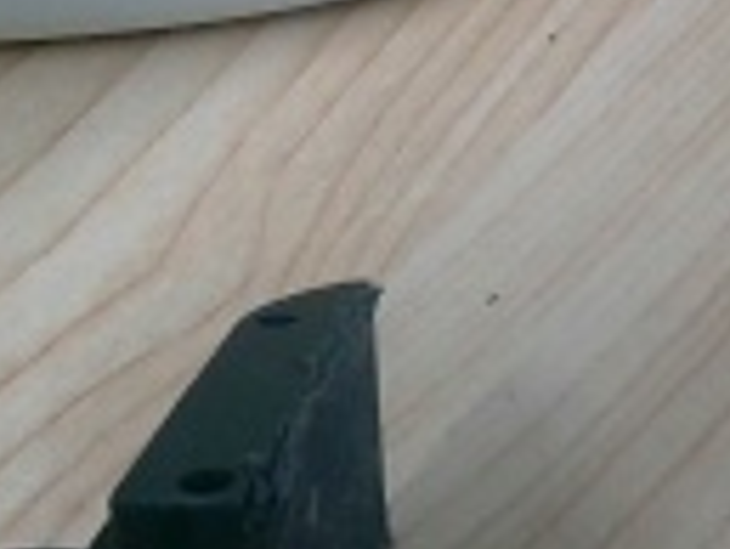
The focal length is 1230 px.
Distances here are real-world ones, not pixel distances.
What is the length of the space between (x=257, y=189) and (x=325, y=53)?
0.061 feet

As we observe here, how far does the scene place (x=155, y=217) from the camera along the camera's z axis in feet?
0.424

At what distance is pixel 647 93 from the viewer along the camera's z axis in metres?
0.130

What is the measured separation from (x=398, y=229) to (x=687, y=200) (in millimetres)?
29

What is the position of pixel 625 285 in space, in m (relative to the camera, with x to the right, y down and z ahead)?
(0.025, 0.001, 0.117)

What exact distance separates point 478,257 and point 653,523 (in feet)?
0.106

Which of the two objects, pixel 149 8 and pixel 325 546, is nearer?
pixel 325 546

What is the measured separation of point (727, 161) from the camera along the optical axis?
0.123m

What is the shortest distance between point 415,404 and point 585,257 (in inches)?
0.89

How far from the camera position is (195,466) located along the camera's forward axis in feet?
0.238

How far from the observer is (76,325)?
4.86 inches

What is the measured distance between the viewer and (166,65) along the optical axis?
0.140 metres

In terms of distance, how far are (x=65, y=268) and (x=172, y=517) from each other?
6.2cm

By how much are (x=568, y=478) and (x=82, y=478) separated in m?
0.044

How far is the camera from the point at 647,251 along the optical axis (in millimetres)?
119

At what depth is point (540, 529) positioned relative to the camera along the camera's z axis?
0.105m

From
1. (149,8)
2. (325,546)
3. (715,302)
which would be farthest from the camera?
(149,8)

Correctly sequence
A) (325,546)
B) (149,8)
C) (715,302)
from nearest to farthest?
(325,546), (715,302), (149,8)

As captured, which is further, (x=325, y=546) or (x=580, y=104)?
(x=580, y=104)

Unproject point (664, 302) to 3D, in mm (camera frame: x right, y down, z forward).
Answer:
(29, 3, 116)

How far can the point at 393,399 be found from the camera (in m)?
0.114

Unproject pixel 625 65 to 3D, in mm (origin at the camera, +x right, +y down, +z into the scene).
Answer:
(28, -22, 132)
